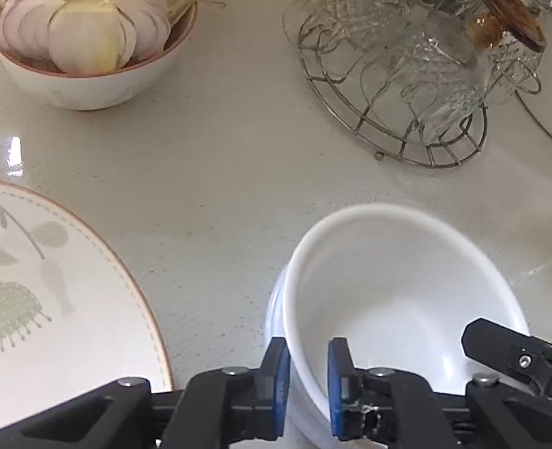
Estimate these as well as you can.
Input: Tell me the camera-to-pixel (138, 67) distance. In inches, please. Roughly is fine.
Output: It's 8 inches away.
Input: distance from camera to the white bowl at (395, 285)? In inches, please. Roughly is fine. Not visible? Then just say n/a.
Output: The white bowl at (395, 285) sits about 9 inches away.
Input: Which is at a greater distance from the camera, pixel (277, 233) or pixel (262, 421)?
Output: Pixel (277, 233), by depth.
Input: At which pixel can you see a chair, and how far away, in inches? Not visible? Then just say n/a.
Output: n/a
